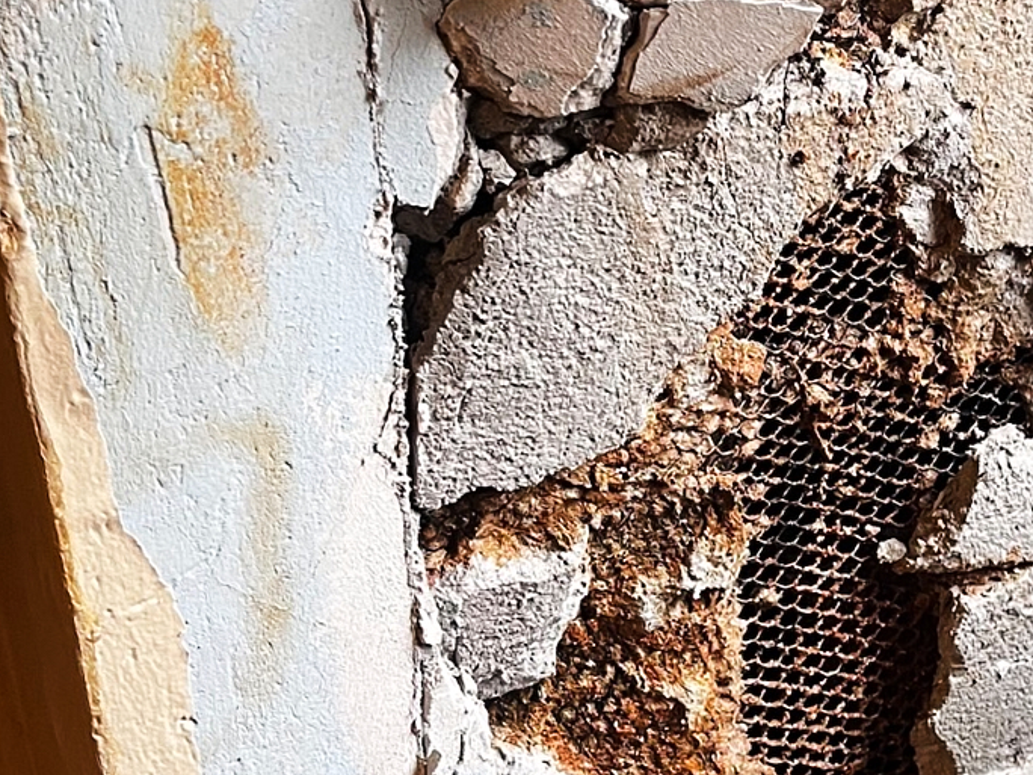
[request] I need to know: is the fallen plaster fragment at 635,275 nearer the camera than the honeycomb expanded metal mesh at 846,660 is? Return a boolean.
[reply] true
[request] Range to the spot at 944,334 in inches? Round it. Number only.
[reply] 38
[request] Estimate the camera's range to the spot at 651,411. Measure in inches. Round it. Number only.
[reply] 35
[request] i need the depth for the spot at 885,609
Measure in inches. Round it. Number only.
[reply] 39
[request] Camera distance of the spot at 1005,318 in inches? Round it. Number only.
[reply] 38
